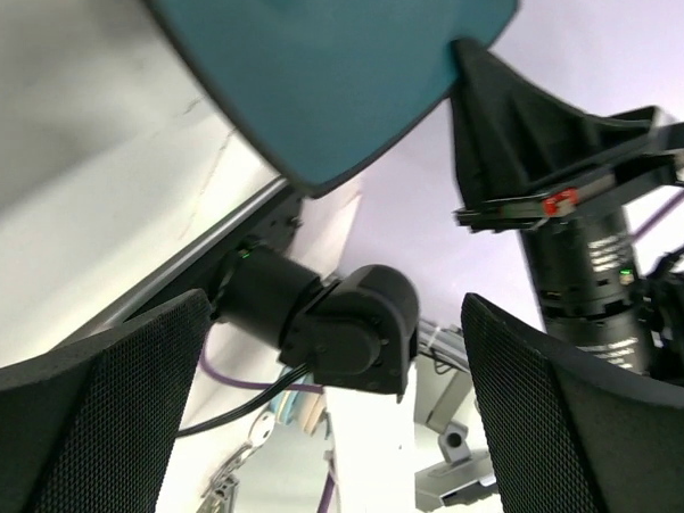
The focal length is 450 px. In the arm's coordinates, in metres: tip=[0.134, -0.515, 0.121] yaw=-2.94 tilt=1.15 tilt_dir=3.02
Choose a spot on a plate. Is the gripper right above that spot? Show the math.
Plate: pixel (328, 58)
Where the gripper would land: (77, 174)
Error right in the picture ~ 0.075 m
Error up in the picture ~ 0.020 m
Picture right, in the arm's axes = (cos(yaw), sin(yaw)) = (cos(-2.94), sin(-2.94)) = (-0.980, -0.200)
Picture up, in the arm's axes = (-sin(yaw), cos(yaw)) = (0.200, -0.980)
Move = error right * picture right + error up * picture up = 0.075 * (-0.980, -0.200) + 0.020 * (0.200, -0.980) = (-0.069, -0.035) m
Target = tip + move = (0.134, -0.515) + (-0.069, -0.035) = (0.065, -0.550) m
Length of the move = sqrt((-0.069)**2 + (-0.035)**2) = 0.077 m
Lined up (within 0.02 m)? 0.077 >= 0.02, so no
